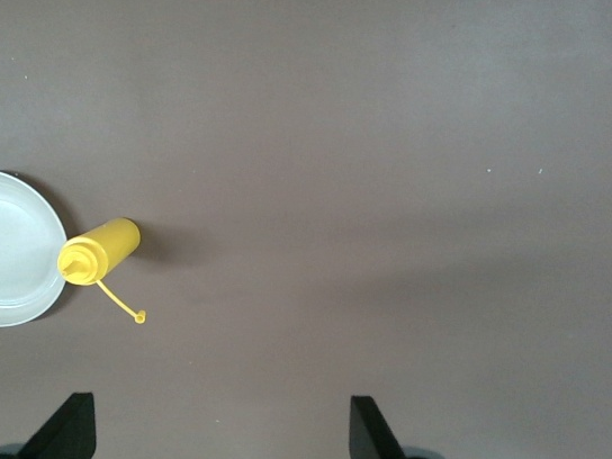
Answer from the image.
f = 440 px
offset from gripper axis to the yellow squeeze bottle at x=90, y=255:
left 142 millimeters and up 22 millimeters
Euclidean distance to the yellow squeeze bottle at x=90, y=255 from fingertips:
291 millimeters
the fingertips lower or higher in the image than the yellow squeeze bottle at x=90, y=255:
lower
